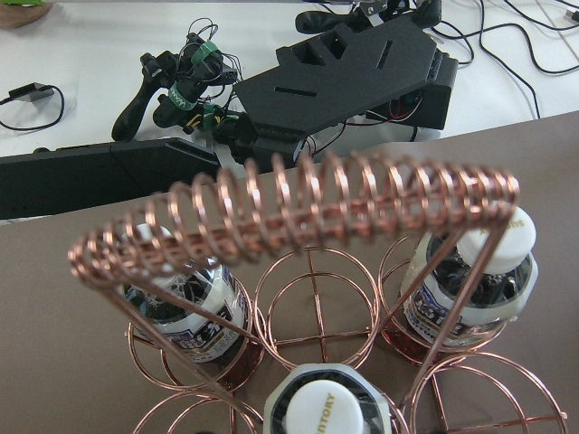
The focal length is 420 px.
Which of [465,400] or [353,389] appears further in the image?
[465,400]

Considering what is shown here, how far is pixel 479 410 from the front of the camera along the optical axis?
346 mm

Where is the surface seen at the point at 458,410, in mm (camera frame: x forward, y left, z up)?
(347, -139, -158)

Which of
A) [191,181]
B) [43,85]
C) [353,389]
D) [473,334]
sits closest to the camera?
[353,389]

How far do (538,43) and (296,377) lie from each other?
27.59 inches

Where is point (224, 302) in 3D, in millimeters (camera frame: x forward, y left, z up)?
(241, 37, -48)

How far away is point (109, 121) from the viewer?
0.683m

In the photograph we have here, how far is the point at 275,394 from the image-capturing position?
205mm

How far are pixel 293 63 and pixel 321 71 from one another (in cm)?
4.1

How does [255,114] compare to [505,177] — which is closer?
[505,177]

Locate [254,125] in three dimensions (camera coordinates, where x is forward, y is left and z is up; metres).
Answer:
(0.483, 0.040, 0.108)

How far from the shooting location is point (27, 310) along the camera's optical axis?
0.431 m

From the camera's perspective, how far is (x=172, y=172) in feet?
1.604

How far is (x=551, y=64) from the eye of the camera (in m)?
0.642

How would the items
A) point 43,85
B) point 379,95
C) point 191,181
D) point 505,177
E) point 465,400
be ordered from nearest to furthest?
point 505,177 < point 465,400 < point 379,95 < point 191,181 < point 43,85

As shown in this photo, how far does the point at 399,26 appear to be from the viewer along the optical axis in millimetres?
537

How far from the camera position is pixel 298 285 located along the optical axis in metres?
0.414

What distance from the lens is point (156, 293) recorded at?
12.8 centimetres

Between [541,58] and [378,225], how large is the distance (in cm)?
72.3

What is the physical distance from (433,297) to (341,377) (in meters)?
0.065

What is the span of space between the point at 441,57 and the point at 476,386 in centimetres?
36.9

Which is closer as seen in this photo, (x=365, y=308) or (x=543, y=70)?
(x=365, y=308)

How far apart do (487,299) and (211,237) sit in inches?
6.76
